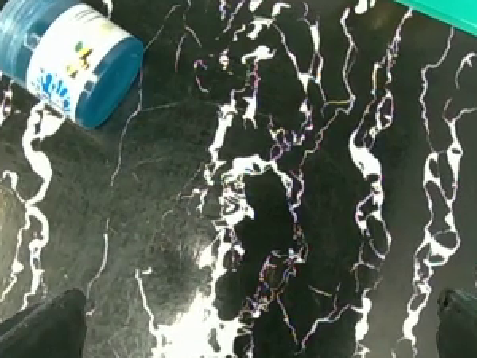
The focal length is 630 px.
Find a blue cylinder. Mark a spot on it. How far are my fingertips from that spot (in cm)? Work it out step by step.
Where the fingertips would meet: pixel (256, 301), depth ≈ 14.9 cm
Blue cylinder: pixel (54, 45), depth ≈ 35.8 cm
Forward = object depth − fingertip depth = 35.8 − 14.9 = 20.9 cm
Right of the fingertips ≈ -11.9 cm
Down from the fingertips ≈ -12.0 cm
Straight-line distance = √(forward² + right² + down²) = √(20.9² + (-11.9)² + (-12.0)²) = 26.9 cm
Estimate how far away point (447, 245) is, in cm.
43.1
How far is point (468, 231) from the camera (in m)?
0.433
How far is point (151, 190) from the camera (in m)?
0.422
